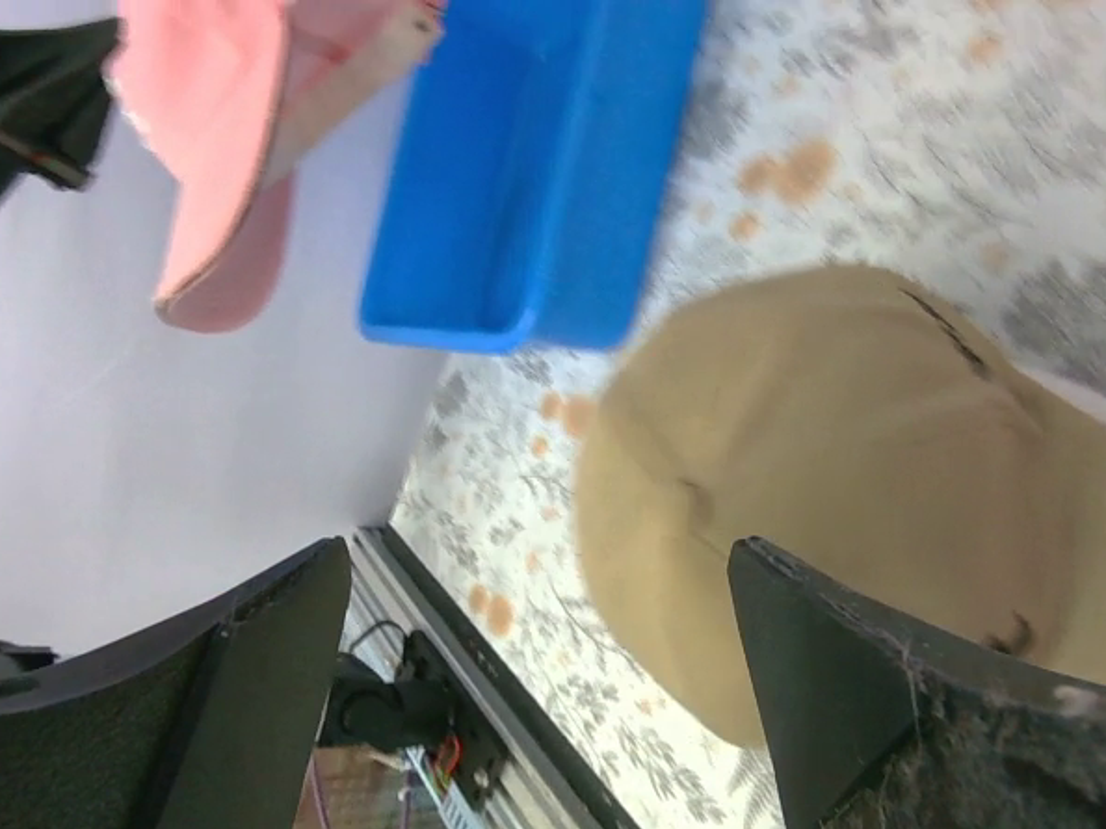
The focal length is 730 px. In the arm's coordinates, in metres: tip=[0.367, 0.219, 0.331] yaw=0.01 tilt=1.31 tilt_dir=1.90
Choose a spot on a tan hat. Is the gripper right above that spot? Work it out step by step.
Tan hat: pixel (835, 467)
Where the gripper would land: (1054, 612)
Offset right in the picture ≈ 0.014 m, ignoring height (the point only appears left of the landing spot because of the viewpoint)
Offset up in the picture ≈ 0.031 m
Picture right, in the arm's axes = (cos(yaw), sin(yaw)) = (cos(0.01), sin(0.01)) = (1.000, 0.010)
Picture up, in the arm's axes = (-sin(yaw), cos(yaw)) = (-0.010, 1.000)
Move = offset right × picture right + offset up × picture up = 0.014 × (1.000, 0.010) + 0.031 × (-0.010, 1.000) = (0.014, 0.031) m
Target = tip + move = (0.367, 0.219) + (0.014, 0.031) = (0.381, 0.250) m
Distance to move = √(0.014² + 0.031²) = 0.034 m
Lined up (within 0.02 m)? 0.034 ≥ 0.02, so no
